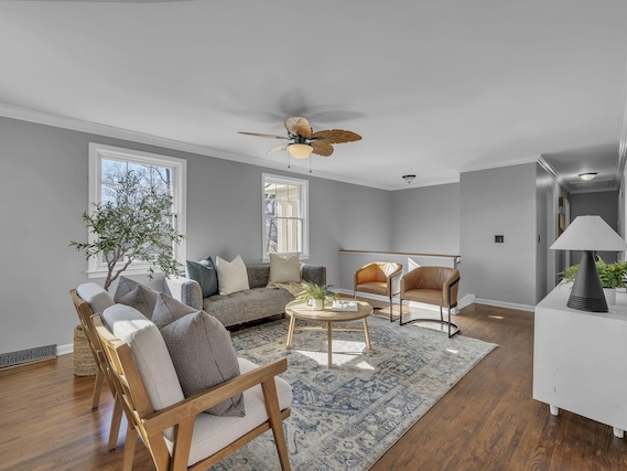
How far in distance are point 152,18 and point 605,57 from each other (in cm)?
298

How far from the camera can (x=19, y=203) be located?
122 inches

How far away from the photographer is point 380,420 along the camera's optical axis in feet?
6.86

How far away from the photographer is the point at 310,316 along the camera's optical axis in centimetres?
304

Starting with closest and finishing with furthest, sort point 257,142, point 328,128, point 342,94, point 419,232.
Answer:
point 342,94
point 328,128
point 257,142
point 419,232

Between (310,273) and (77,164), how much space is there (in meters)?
3.18

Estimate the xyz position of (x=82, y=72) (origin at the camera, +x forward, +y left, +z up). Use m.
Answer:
(2.40, 1.75, 1.23)

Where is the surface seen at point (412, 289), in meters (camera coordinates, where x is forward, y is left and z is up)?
(4.37, -1.37, -0.74)

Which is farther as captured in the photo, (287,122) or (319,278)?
(319,278)

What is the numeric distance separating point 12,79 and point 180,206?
2.01 meters

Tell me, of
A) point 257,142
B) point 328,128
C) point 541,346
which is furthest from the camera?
point 257,142

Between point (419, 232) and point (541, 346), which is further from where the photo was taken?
point (419, 232)

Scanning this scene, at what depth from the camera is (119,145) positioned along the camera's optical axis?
12.3ft

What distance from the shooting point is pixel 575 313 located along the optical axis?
2.01m

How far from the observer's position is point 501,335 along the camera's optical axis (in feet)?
12.5

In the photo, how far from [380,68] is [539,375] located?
2427 mm

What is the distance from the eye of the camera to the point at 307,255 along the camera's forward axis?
236 inches

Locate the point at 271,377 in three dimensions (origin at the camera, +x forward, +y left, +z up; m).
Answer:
(1.49, 0.20, -0.66)

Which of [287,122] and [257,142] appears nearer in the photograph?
[287,122]

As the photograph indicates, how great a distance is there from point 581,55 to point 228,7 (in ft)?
7.71

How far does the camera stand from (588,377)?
195 centimetres

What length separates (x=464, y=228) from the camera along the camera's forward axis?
18.7 feet

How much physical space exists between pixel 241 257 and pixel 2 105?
307 centimetres
